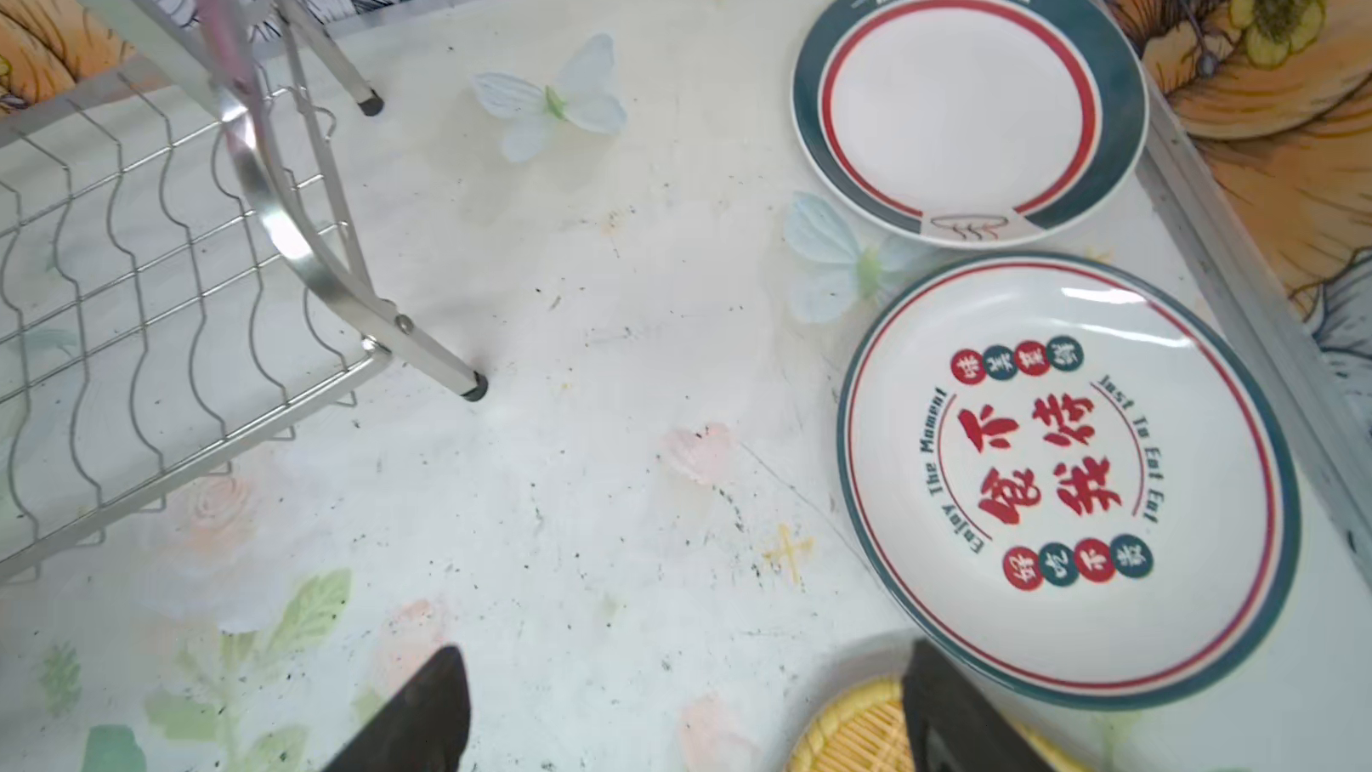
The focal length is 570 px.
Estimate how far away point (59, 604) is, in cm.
32.4
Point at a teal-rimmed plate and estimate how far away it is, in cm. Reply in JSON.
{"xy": [971, 102], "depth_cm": 36.6}
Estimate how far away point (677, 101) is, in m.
0.395
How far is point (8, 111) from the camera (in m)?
0.477
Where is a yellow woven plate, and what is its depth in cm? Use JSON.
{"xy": [847, 765], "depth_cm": 24.4}
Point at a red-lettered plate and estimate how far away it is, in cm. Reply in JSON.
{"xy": [1068, 472], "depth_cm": 29.2}
